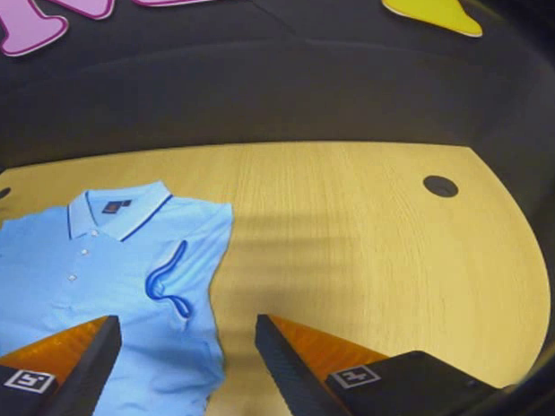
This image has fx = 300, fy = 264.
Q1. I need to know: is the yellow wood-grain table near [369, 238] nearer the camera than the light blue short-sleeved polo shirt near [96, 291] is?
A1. no

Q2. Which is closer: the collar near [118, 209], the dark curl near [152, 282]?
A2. the dark curl

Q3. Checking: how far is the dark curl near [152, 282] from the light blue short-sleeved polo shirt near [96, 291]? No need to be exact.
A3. roughly 76 mm

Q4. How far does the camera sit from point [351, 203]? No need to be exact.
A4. roughly 422 mm

